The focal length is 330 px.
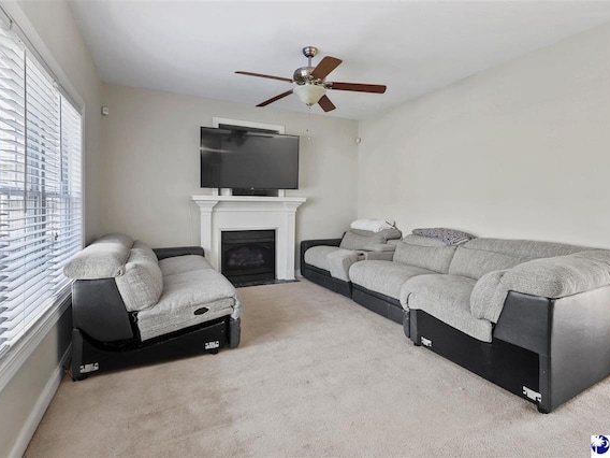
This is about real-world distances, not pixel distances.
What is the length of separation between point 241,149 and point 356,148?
6.46 feet

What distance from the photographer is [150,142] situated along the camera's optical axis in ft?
13.7

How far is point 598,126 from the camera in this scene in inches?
98.0

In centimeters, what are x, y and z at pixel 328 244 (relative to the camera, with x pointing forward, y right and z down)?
(501, 35, 24)

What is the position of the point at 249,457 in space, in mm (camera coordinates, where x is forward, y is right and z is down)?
(1476, -243, 1011)

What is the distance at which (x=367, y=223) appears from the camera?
4.79 meters

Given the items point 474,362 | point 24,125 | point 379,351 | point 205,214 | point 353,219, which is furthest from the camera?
point 353,219

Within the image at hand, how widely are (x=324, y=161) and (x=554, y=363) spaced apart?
4.06m

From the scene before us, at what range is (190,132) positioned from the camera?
4.38 meters

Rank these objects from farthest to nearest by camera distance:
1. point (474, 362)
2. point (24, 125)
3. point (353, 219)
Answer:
1. point (353, 219)
2. point (474, 362)
3. point (24, 125)

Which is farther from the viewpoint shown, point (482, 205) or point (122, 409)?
point (482, 205)

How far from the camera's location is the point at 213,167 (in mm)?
4394

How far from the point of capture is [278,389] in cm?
202

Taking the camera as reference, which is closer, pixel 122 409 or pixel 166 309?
pixel 122 409

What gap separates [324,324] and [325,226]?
7.91 feet

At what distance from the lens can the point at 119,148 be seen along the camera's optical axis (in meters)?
4.03

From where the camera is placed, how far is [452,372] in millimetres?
2203

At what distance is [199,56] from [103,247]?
1.99 metres

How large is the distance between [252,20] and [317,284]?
10.5 feet

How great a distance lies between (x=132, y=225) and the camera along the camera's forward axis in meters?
4.14

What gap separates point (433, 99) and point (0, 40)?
390 cm

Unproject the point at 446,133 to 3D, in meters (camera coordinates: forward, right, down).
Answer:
(3.82, 1.65, -1.11)

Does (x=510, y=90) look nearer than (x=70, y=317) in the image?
No
